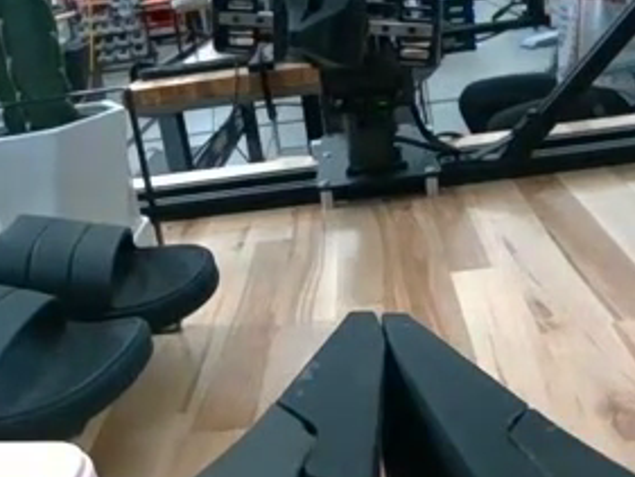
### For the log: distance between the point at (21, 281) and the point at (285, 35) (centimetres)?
Roughly 30 cm in a straight line.

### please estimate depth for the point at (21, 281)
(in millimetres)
422 mm, roughly.

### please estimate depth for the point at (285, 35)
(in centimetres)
It's about 60 cm away.

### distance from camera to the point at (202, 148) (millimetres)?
It's about 2139 mm away.

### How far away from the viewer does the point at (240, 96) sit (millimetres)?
Its depth is about 1782 mm.

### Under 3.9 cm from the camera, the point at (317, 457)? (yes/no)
No

